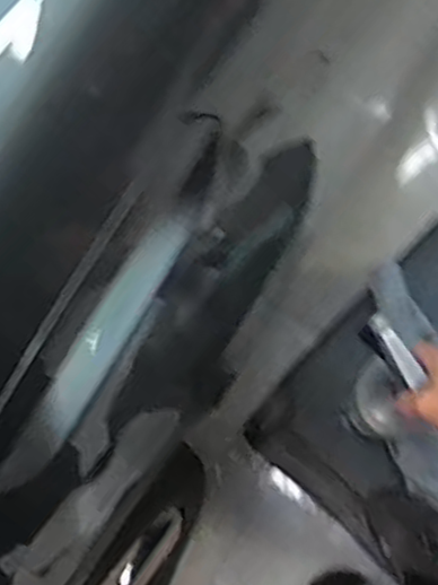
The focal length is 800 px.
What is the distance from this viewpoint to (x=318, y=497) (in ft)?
4.407

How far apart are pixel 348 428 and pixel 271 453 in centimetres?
39.5

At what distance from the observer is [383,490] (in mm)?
1032

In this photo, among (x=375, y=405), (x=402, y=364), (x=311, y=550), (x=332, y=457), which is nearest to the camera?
(x=402, y=364)

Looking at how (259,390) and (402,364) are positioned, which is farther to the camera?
(259,390)

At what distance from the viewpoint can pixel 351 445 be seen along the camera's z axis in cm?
103.5

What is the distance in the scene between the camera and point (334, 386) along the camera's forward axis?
3.332 feet

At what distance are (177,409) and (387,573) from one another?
44.3 centimetres

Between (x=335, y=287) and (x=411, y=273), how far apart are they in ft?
1.171

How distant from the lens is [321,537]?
4.430ft

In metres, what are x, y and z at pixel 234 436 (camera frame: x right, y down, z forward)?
(0.027, 0.250, 1.394)

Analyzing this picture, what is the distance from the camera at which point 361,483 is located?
40.68 inches

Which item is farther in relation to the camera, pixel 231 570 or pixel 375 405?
pixel 231 570

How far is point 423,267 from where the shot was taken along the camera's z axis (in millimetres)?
1063

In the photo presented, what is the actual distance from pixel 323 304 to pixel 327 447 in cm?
43.0

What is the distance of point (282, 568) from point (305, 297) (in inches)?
18.46

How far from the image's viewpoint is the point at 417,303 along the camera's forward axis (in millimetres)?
1029

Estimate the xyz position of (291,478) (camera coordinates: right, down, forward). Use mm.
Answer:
(123, 315, 1356)

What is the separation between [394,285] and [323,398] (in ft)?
0.567

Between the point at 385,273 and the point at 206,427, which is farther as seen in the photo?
the point at 206,427

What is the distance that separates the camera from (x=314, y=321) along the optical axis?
1.440 m

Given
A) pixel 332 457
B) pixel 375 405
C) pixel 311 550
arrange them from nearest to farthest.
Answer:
pixel 375 405, pixel 332 457, pixel 311 550

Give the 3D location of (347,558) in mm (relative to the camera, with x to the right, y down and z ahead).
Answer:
(214, 445, 1332)
